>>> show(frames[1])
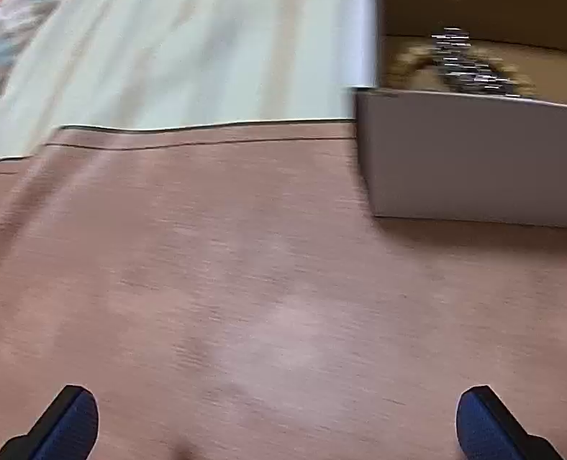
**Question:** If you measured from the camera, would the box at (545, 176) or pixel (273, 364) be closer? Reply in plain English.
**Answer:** The box at (545, 176) is nearer the lens.

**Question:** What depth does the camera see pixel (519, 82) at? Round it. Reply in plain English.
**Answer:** Close to 19 centimetres.

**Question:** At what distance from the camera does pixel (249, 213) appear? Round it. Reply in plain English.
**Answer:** Estimated at 19 centimetres.

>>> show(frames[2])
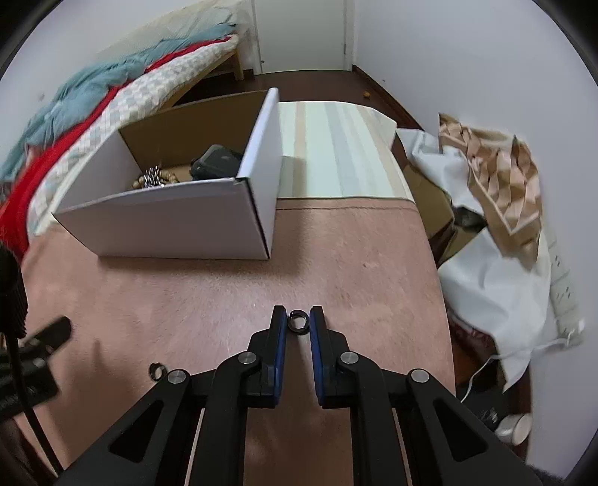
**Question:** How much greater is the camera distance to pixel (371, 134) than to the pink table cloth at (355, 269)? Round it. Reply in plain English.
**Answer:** The gap is 8 centimetres.

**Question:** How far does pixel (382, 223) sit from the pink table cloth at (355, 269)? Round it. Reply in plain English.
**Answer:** Estimated: 5 centimetres.

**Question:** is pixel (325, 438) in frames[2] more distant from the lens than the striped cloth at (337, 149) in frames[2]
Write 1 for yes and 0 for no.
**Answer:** 0

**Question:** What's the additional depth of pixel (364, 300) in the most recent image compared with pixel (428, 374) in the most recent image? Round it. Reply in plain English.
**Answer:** by 7 centimetres

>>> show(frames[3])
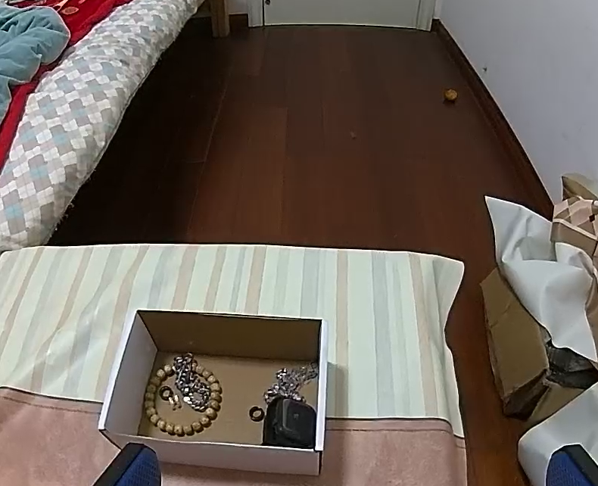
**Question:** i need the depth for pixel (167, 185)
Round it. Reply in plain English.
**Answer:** Maybe 135 centimetres.

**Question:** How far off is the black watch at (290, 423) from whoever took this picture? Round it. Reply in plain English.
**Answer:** I'd estimate 34 centimetres.

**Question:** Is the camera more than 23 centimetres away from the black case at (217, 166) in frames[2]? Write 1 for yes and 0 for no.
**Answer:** 0

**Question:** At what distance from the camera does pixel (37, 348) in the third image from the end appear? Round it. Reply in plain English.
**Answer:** The camera is 17 centimetres from pixel (37, 348) in the third image from the end.

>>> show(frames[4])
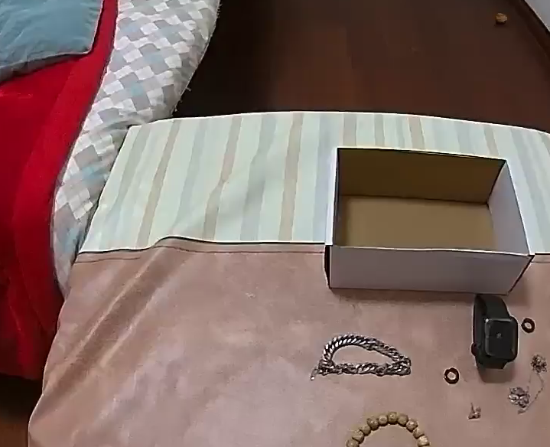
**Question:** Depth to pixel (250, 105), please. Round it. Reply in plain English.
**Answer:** About 134 centimetres from the camera.

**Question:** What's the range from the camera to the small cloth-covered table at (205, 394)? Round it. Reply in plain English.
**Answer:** It's 39 centimetres away.

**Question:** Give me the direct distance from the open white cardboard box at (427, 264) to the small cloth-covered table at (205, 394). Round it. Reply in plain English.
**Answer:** They're about 22 centimetres apart.

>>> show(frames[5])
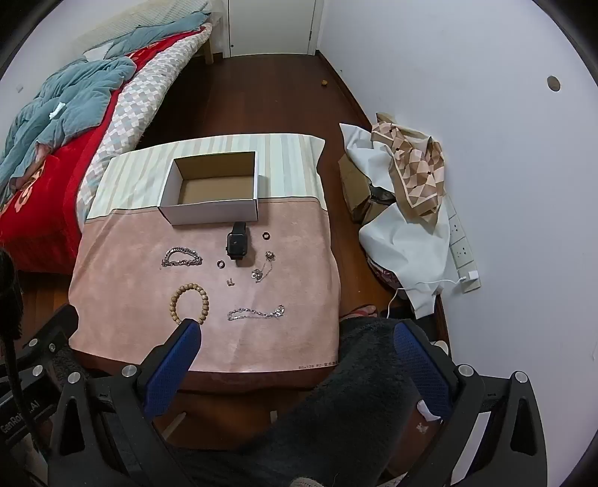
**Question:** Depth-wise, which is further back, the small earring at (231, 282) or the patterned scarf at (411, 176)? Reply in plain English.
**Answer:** The more distant is the patterned scarf.

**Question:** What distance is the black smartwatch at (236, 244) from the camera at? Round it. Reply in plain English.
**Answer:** It's 36 centimetres away.

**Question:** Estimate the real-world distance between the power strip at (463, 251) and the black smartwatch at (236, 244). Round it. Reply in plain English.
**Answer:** That's roughly 74 centimetres.

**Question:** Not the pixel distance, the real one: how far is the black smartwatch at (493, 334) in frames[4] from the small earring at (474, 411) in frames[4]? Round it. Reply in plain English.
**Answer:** Straight line: 7 centimetres.

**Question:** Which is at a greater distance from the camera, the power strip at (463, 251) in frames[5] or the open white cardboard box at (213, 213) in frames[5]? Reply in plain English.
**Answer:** The power strip is further away.

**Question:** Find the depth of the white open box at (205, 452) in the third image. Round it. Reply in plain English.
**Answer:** Roughly 34 centimetres.

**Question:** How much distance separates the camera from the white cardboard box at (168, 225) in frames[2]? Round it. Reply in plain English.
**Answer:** It's 12 centimetres away.

